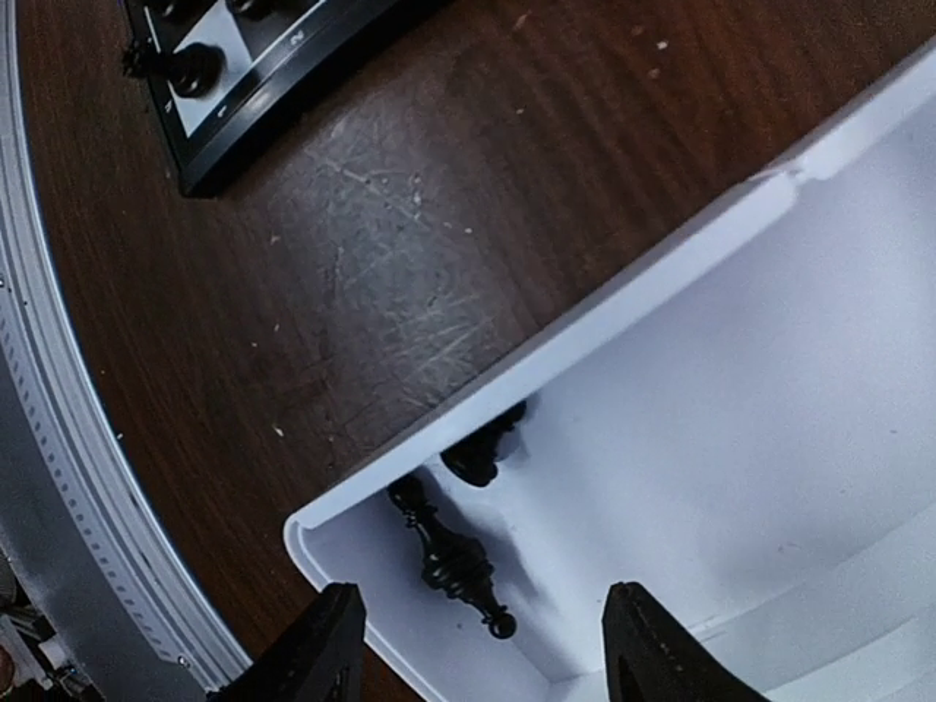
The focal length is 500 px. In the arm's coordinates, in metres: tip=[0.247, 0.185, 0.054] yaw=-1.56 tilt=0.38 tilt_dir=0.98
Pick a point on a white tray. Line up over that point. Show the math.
White tray: at (726, 438)
Spot straight below the gripper: (529, 516)
Error right in the image: about 0.049 m
Error up in the image: about 0.027 m
Image right, in the arm's axes = (cos(yaw), sin(yaw)) = (cos(-1.56), sin(-1.56)) = (0.011, -1.000)
Image up, in the arm's axes = (-sin(yaw), cos(yaw)) = (1.000, 0.011)
Move = error right * image right + error up * image up = 0.049 * (0.011, -1.000) + 0.027 * (1.000, 0.011) = (0.028, -0.049) m
New position = tip + move = (0.247, 0.185) + (0.028, -0.049) = (0.275, 0.136) m
Distance to move = sqrt(0.028^2 + (-0.049)^2) = 0.056 m
Lined up before moving (within 0.02 m)? 0.056 >= 0.02, so no
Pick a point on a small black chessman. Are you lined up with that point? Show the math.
Small black chessman: at (231, 69)
Spot straight below the gripper: (529, 516)
Error right in the image: about -0.082 m
Error up in the image: about 0.128 m
Image right, in the arm's axes = (cos(yaw), sin(yaw)) = (cos(-1.56), sin(-1.56)) = (0.011, -1.000)
Image up, in the arm's axes = (-sin(yaw), cos(yaw)) = (1.000, 0.011)
Move = error right * image right + error up * image up = -0.082 * (0.011, -1.000) + 0.128 * (1.000, 0.011) = (0.127, 0.083) m
New position = tip + move = (0.247, 0.185) + (0.127, 0.083) = (0.374, 0.268) m
Distance to move = sqrt(0.127^2 + 0.083^2) = 0.152 m
Lined up (within 0.02 m)? 0.152 >= 0.02, so no
